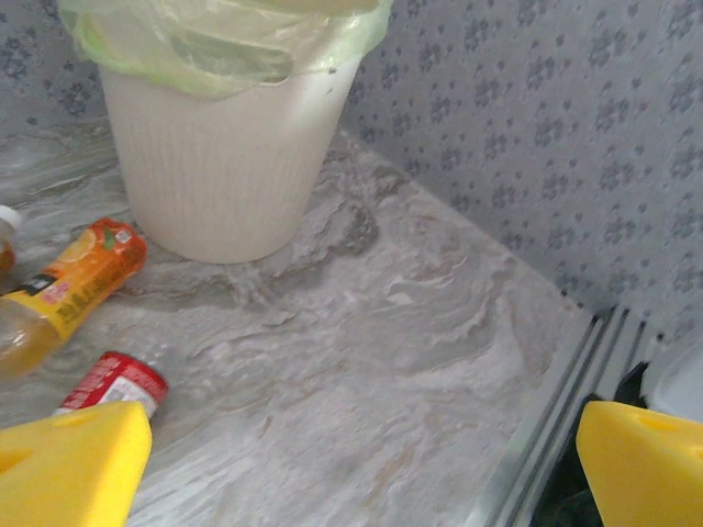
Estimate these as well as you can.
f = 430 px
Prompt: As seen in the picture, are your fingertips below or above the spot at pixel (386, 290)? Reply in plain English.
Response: In the picture, the fingertips are below the spot at pixel (386, 290).

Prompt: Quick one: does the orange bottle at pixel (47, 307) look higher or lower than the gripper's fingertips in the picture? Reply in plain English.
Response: In the picture, the orange bottle at pixel (47, 307) appears higher than the gripper's fingertips.

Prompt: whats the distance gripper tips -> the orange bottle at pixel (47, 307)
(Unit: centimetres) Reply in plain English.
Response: Measured at the fingertips, my distance to the orange bottle at pixel (47, 307) is 37.8 centimeters.

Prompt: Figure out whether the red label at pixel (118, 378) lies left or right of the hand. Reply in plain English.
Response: Relative to my fingers, the red label at pixel (118, 378) is on my left.

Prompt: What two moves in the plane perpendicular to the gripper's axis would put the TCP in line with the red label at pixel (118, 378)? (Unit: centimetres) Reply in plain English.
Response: To line the gripper up with the red label at pixel (118, 378) in its own frame, it should move 19.2 centimeters to the left and 15.5 centimeters down.

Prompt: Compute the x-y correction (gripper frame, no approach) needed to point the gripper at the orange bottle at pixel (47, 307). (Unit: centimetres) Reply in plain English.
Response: The alignment correction needed for the orange bottle at pixel (47, 307) in the tool frame is 26.7 centimeters to the left and 11.8 centimeters down.

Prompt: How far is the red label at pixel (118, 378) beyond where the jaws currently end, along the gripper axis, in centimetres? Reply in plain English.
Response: The along-axis distance from the fingertips to the red label at pixel (118, 378) works out to 19.4 centimeters.

